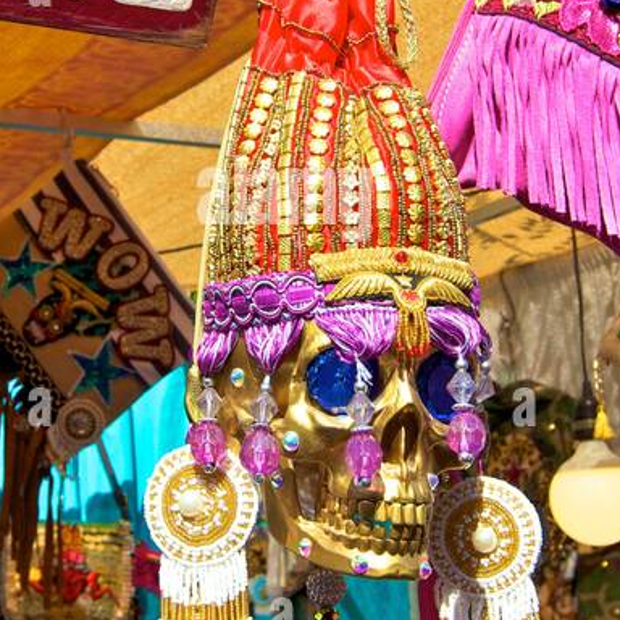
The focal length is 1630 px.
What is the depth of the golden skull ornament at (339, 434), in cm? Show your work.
Edges: (403, 251), (403, 579)
Physical span ~ 30.4 cm
Span in pixels = 579 - 251 = 328 px
Depth = focal length * physical span / span in pixels = 1630 * 30.4 / 328 = 151.1 cm
